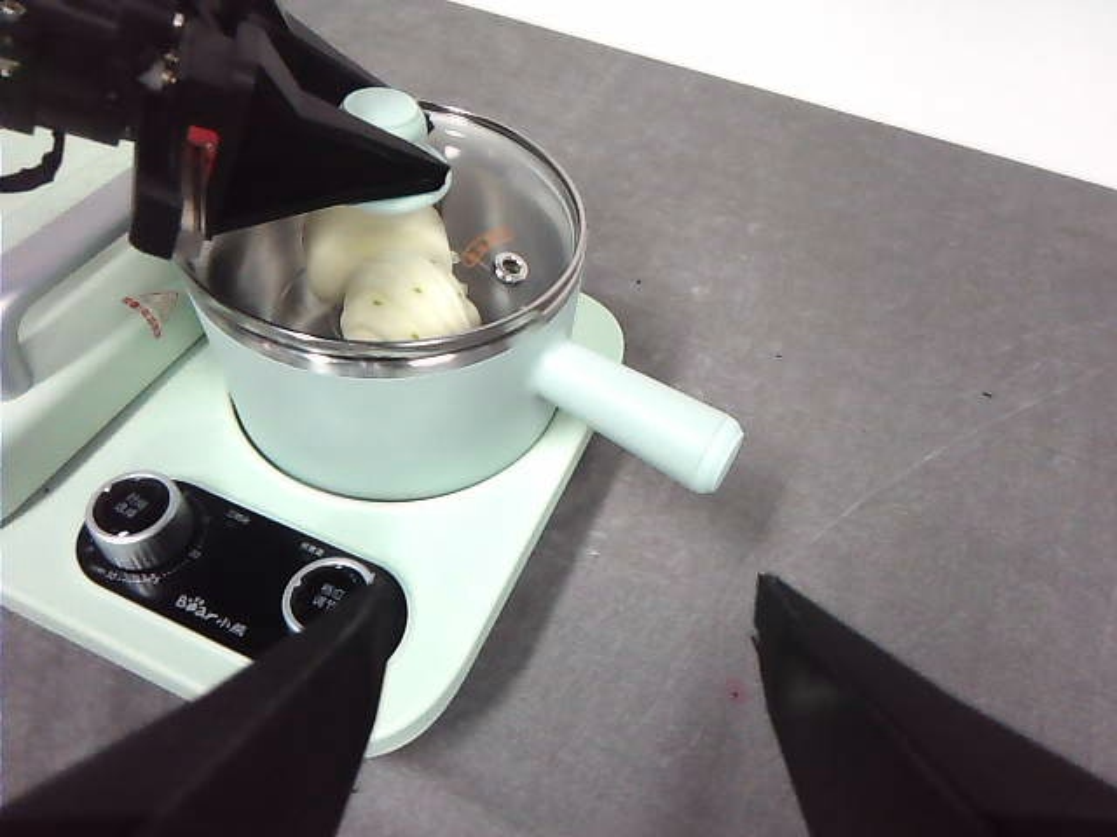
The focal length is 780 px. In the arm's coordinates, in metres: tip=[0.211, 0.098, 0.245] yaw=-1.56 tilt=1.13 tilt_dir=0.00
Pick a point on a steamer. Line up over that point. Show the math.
Steamer: pixel (400, 410)
Spot straight below the gripper: below the image
Offset right in the image: about -0.061 m
Offset up in the image: about 0.136 m
Image right, in the arm's axes = (cos(yaw), sin(yaw)) = (cos(-1.56), sin(-1.56)) = (0.011, -1.000)
Image up, in the arm's axes = (-sin(yaw), cos(yaw)) = (1.000, 0.011)
Move = offset right * image right + offset up * image up = -0.061 * (0.011, -1.000) + 0.136 * (1.000, 0.011) = (0.135, 0.062) m
Target = tip + move = (0.211, 0.098) + (0.135, 0.062) = (0.346, 0.160) m
Distance to move = sqrt(0.135^2 + 0.062^2) = 0.149 m
Lined up already (within 0.02 m)? 0.149 >= 0.02, so no
